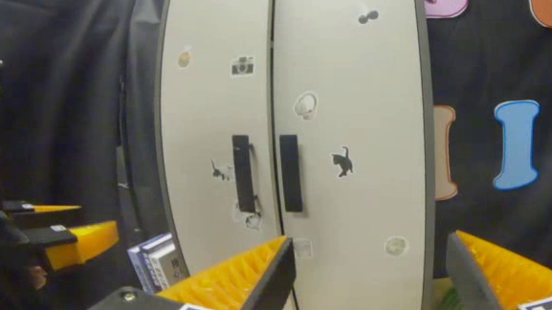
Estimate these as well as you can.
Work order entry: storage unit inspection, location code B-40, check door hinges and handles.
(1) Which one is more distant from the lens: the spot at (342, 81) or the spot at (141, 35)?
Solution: The spot at (141, 35).
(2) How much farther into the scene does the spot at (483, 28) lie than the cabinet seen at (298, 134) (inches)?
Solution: 7.0 inches.
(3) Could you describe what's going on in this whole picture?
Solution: A pale two-door cabinet with dark vertical handles stands in the middle, dotted with small stickers that include black cats and a camera. Dark fabric hangs on both sides, with colourful bone-shaped pieces on the right and some books at the lower left. Orange-yellow gripper fingers reach in from the bottom, and another set shows at the left edge.
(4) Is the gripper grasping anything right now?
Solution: No, its orange-yellow fingers are open and don't appear to be holding anything.
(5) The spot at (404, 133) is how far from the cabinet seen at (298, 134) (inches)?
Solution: 6.8 inches.
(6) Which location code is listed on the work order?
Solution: B-40
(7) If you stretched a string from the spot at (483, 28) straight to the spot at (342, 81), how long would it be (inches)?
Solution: 24.2 inches.
